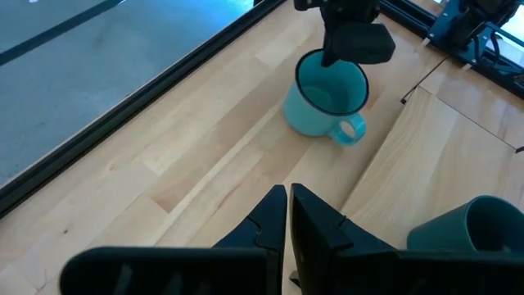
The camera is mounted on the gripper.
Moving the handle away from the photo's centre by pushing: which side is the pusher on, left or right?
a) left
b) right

a

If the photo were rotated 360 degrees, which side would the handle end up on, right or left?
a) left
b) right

b

